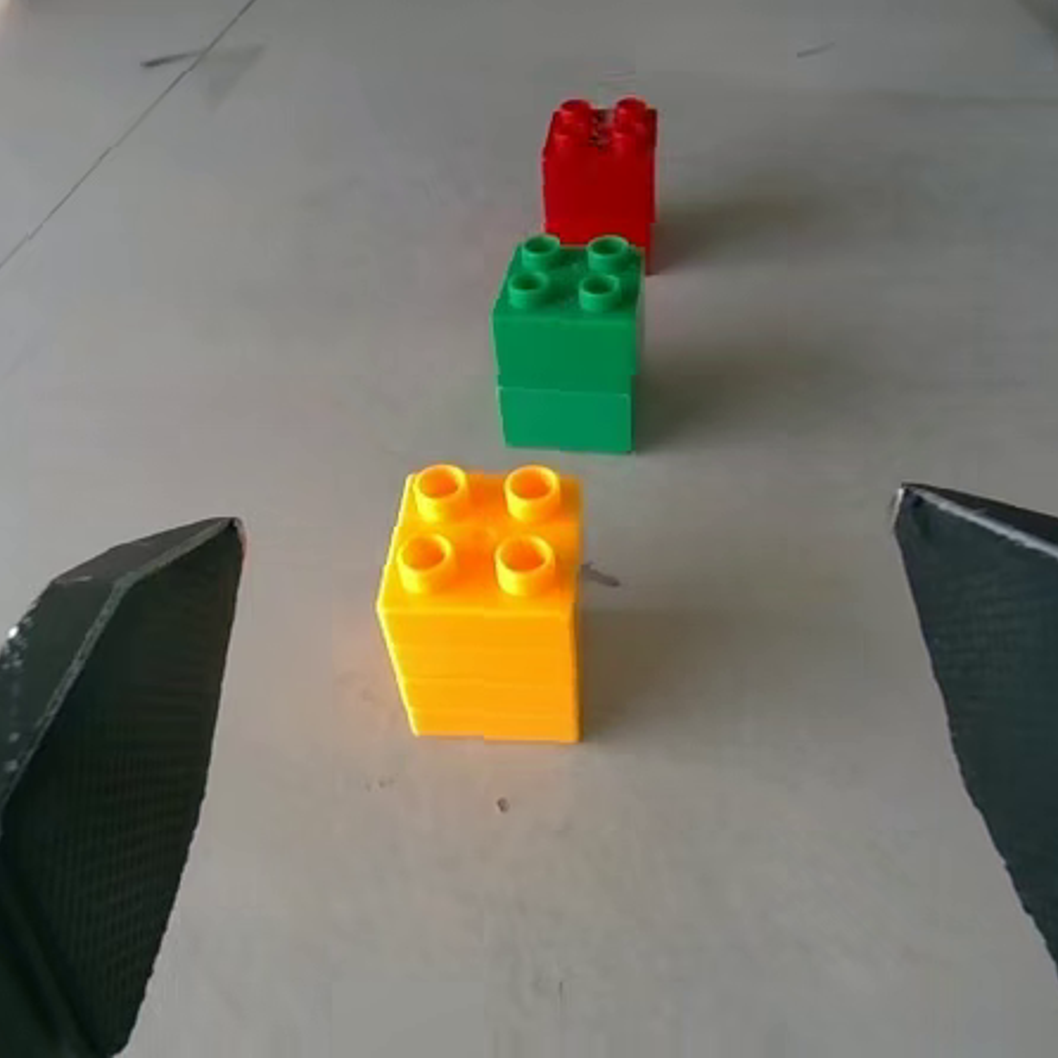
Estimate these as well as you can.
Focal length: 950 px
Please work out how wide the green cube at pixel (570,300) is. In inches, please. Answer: The green cube at pixel (570,300): about 1.2 inches.
